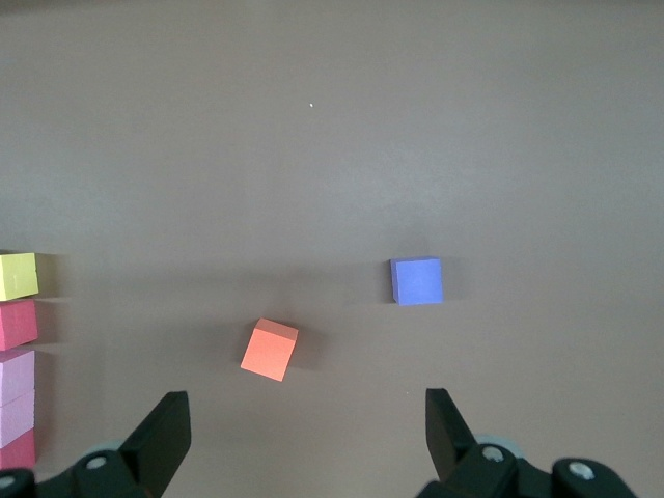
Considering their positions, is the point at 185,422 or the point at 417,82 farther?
the point at 417,82

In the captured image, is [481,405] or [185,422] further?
[481,405]

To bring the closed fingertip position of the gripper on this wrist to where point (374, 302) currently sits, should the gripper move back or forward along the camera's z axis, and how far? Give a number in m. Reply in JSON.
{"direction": "forward", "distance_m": 0.436}

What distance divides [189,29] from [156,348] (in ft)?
1.548

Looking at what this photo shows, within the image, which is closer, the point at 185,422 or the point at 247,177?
the point at 185,422

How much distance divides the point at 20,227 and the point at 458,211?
0.652 meters

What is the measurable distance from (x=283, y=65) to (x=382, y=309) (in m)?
0.384

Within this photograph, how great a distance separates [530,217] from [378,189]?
22.9 centimetres

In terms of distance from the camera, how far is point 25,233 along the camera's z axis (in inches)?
23.41

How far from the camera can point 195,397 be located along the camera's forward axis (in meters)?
0.610

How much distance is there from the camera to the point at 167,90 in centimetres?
58.0

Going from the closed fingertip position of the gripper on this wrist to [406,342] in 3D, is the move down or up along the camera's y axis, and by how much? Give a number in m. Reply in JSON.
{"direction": "down", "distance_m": 0.079}

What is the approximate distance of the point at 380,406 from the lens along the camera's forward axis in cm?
61.0

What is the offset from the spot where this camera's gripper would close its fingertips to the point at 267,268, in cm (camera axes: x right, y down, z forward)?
(-8.9, -3.4, 43.3)

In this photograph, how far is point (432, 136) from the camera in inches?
22.94

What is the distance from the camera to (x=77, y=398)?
61.1 centimetres

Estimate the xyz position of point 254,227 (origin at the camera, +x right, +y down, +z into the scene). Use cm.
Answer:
(-11.8, -3.4, 59.3)

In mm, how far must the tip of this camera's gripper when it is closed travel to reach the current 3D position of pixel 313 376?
463

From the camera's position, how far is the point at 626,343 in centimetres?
60.1

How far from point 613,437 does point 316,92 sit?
2.253 feet

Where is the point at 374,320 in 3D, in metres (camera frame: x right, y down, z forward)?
(0.059, 0.104, 0.601)

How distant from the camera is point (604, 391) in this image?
606 millimetres

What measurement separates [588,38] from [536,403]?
54.1cm

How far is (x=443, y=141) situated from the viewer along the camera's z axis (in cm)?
58.3

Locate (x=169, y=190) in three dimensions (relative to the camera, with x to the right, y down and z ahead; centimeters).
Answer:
(-24.3, -8.9, 59.0)
